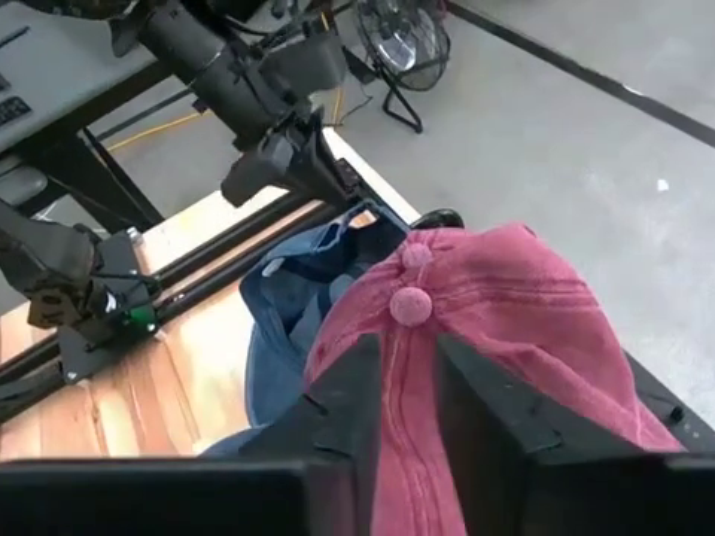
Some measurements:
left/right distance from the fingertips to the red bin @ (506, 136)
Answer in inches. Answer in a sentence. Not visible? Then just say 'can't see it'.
can't see it
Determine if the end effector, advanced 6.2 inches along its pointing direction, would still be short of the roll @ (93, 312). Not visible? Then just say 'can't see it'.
can't see it
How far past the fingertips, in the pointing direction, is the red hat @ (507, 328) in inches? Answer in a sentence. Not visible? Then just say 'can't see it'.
The axial distance from the jaws to the red hat @ (507, 328) is 3.7 inches.
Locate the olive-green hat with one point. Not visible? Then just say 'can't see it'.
can't see it
